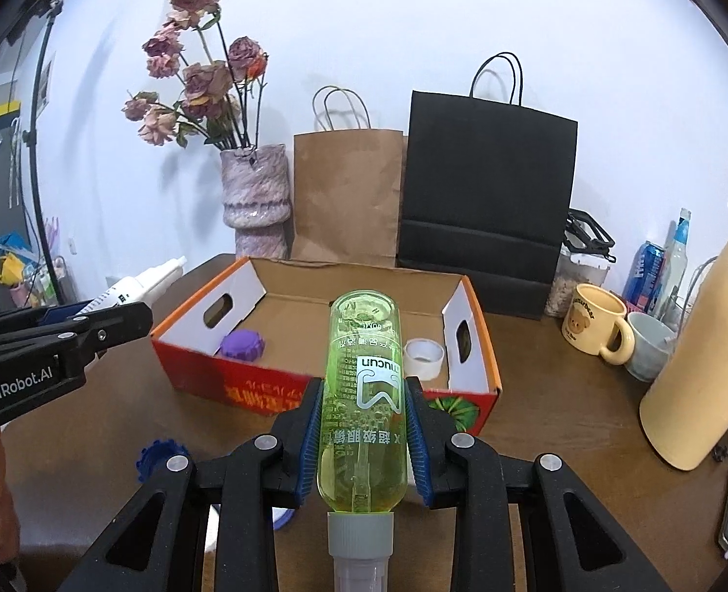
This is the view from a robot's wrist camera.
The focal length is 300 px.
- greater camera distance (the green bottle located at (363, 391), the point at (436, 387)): the point at (436, 387)
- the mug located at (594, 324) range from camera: 33.2 cm
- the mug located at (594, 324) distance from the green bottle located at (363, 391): 40.3 cm
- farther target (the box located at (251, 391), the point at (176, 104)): the point at (176, 104)
